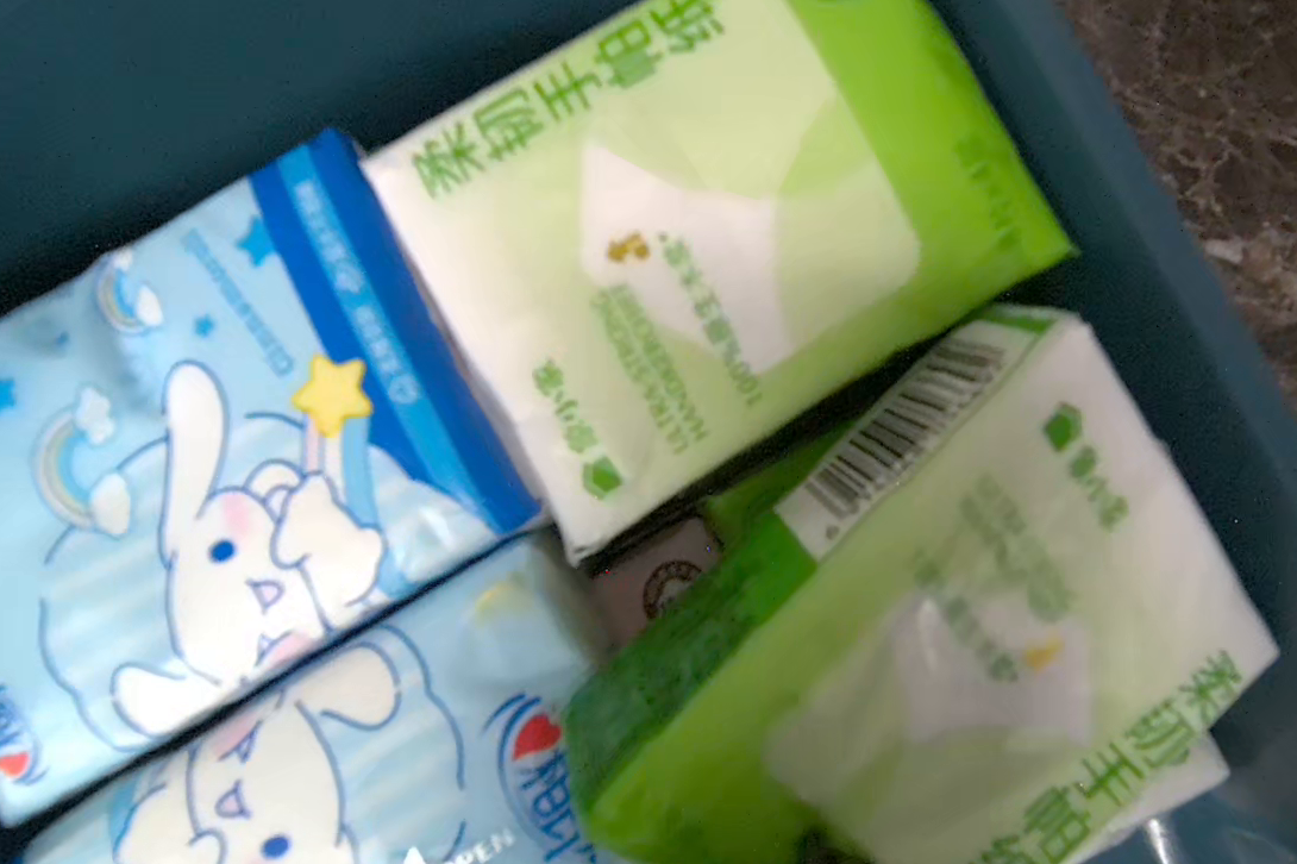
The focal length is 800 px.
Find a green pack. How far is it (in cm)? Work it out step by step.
Pixel: (732, 198)
Opposite edges: (465, 360), (972, 75)
Span in pixels = √((972 − 465)² + (360 − 75)²) = 582 px
Real span ≈ 6.9 cm
Depth = focal length × real span / span in pixels = 800 × 6.9 / 582 = 9.5 cm
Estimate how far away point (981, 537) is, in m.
0.087
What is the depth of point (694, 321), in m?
0.094
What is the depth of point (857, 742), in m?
0.087
